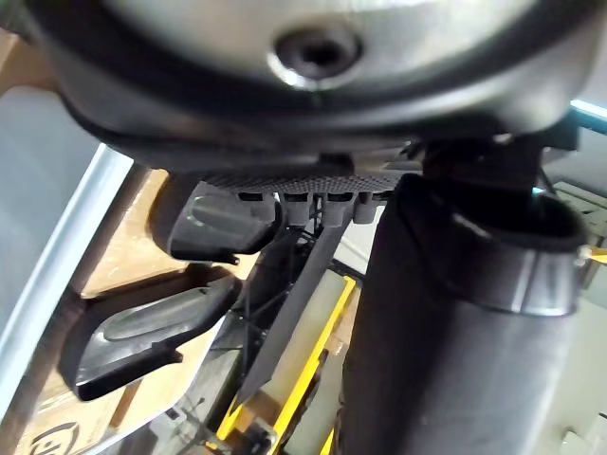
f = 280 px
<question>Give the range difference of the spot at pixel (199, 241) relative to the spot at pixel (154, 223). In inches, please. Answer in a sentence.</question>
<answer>Depth-wise, the spot at pixel (199, 241) exceeds the spot at pixel (154, 223) by 3.3 inches.</answer>
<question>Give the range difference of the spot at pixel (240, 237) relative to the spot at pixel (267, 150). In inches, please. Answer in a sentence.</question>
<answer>Depth-wise, the spot at pixel (240, 237) exceeds the spot at pixel (267, 150) by 18.4 inches.</answer>
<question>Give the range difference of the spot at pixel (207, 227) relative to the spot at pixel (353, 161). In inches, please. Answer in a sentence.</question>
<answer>Depth-wise, the spot at pixel (207, 227) exceeds the spot at pixel (353, 161) by 14.5 inches.</answer>
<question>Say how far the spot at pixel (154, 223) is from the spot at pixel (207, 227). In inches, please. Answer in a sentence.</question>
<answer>The Euclidean distance from the spot at pixel (154, 223) to the spot at pixel (207, 227) measures 3.6 inches.</answer>
